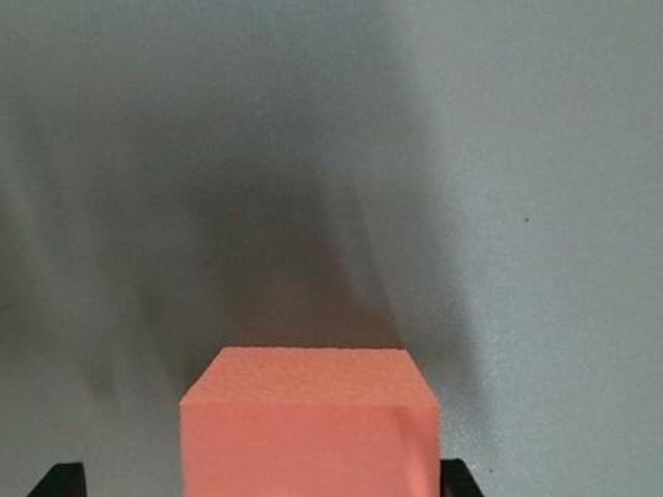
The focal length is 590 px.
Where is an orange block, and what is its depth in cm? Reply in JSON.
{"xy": [313, 444], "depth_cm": 13.2}
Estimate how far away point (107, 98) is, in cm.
18.7
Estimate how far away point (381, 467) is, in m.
0.132
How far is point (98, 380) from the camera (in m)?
0.192
